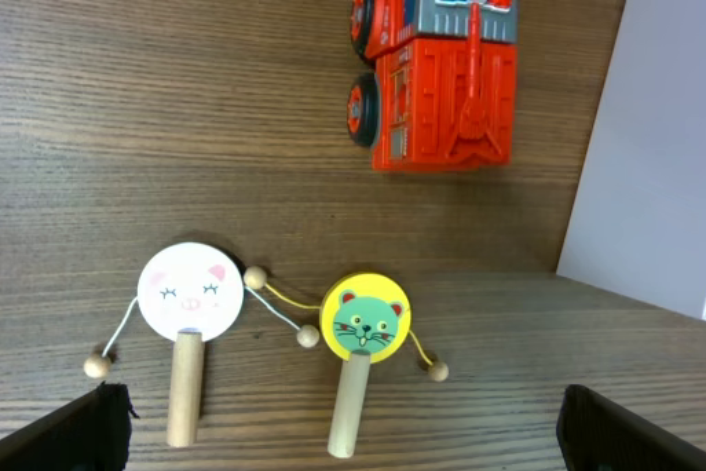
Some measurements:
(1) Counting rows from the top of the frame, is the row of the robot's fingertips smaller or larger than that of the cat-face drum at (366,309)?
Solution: Larger.
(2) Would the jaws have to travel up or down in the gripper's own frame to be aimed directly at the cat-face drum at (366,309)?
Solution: Down.
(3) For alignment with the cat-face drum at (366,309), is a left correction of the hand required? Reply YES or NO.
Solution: NO.
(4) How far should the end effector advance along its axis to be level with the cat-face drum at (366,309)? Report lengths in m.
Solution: 0.130m.
